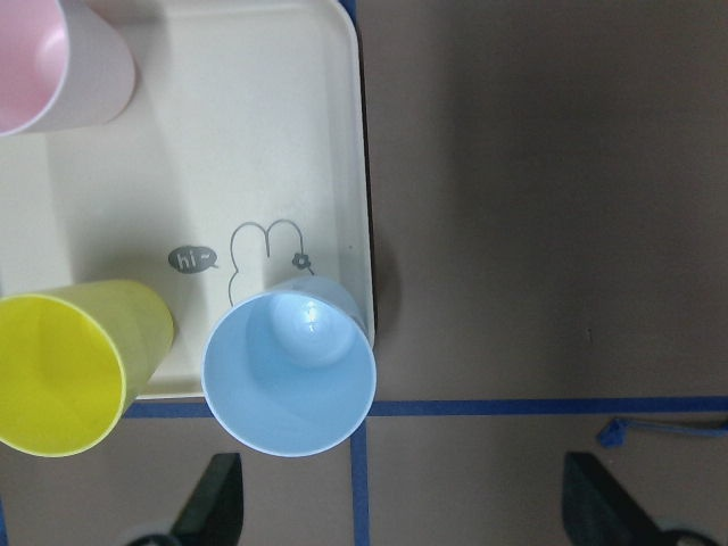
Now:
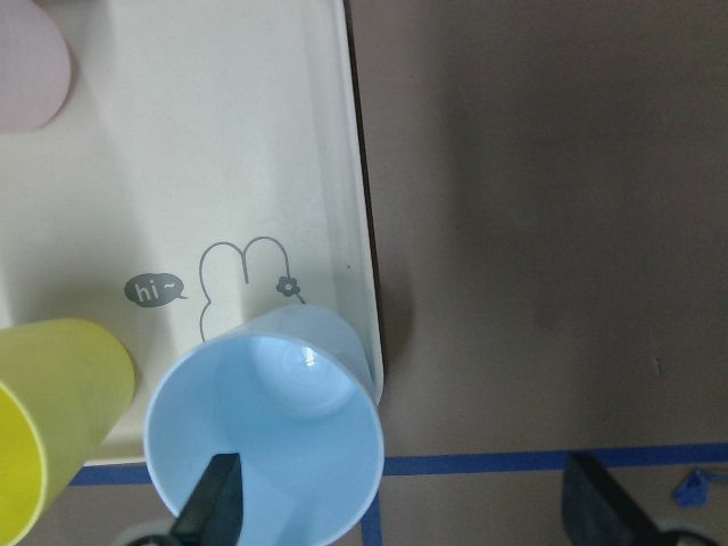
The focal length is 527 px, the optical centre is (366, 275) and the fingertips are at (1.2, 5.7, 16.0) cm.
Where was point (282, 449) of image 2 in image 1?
[294, 388]
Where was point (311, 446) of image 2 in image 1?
[315, 387]
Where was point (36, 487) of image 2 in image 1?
[115, 403]
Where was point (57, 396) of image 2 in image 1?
[126, 337]
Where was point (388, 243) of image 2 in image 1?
[384, 229]
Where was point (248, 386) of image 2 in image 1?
[267, 340]
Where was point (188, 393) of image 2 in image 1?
[227, 339]
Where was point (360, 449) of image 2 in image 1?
[355, 387]
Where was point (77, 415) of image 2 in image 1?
[139, 354]
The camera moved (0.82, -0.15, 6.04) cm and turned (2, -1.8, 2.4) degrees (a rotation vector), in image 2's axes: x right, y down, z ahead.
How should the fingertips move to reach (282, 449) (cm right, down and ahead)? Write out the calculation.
Match in image 1: (294, 388)
Lens distortion: small
With the camera's turn undone = (294, 388) rotated by (-2, 1.8, -2.4) degrees = (315, 410)
Disparity in y = 410 − 449 = -39 px
Pixels from centre = 410 − 275 = 135 px
Depth = (focal length × move down − pixels from centre × move ahead) ÷ disparity = (527 × (-0.15) − 135 × 6.04) ÷ (-39) = (-79.05 − 815.4) ÷ (-39) = -894.45 ÷ (-39) = 22.9 cm
Right of the camera = (x − centre x) × depth ÷ focal length = (282 − 366) × 22.9 ÷ 527 = -3.7 cm
Down from the camera = (y − centre y) × depth ÷ focal length = (449 − 275) × 22.9 ÷ 527 = 7.6 cm
Offset = (right, down, depth) − fingertips = (-3.7, 7.6, 22.9) − (1.2, 5.7, 16.0) = (-4.9, 1.9, 6.9) cm
Between the fingers? no
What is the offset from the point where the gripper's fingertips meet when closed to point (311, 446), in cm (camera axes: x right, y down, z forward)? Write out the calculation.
Match in image 1: (315, 387)
Lens distortion: small
With the camera's turn undone = (315, 387) rotated by (-2, 1.8, -2.4) degrees = (336, 408)
Disparity in y = 408 − 446 = -38 px
Pixels from centre = 408 − 275 = 133 px
Depth = (focal length × move down − pixels from centre × move ahead) ÷ disparity = (527 × (-0.15) − 133 × 6.04) ÷ (-38) = (-79.05 − 803.32) ÷ (-38) = -882.37 ÷ (-38) = 23.2 cm
Right of the camera = (x − centre x) × depth ÷ focal length = (311 − 366) × 23.2 ÷ 527 = -2.4 cm
Down from the camera = (y − centre y) × depth ÷ focal length = (446 − 275) × 23.2 ÷ 527 = 7.5 cm
Offset = (right, down, depth) − fingertips = (-2.4, 7.5, 23.2) − (1.2, 5.7, 16.0) = (-3.6, 1.8, 7.2) cm
Between the fingers? no
